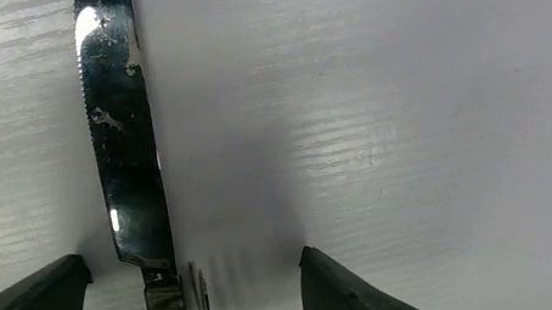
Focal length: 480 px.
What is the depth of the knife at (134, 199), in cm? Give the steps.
Real size ≈ 1.7 cm
Edges: (106, 204), (164, 194)
Size in pixels = √((164 − 106)² + (204 − 194)²) = 59 px
Distance from the camera = focal length × real size / size in pixels = 480 × 1.7 / 59 = 13.8 cm
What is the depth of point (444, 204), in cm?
15.1
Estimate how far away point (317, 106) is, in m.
0.136
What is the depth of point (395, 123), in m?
0.139
